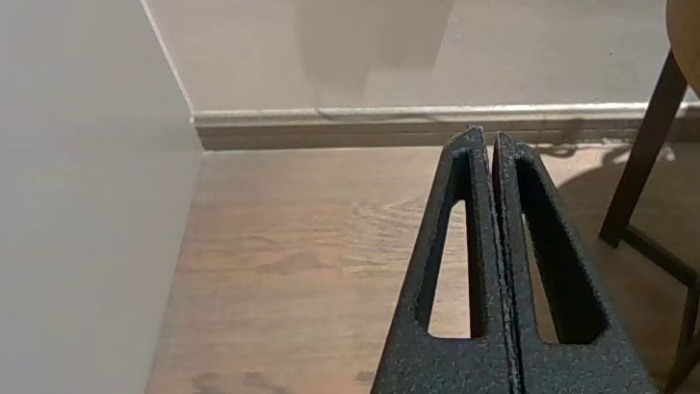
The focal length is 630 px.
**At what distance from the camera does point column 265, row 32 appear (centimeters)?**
77.6 cm

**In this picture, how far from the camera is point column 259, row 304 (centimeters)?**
79.0 cm

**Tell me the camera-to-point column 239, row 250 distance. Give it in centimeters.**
83.8 cm

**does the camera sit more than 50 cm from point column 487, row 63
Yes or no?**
yes

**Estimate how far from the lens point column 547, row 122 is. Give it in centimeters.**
84.9 cm

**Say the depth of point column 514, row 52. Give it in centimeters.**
77.0 cm

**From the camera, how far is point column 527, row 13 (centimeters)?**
72.1 cm

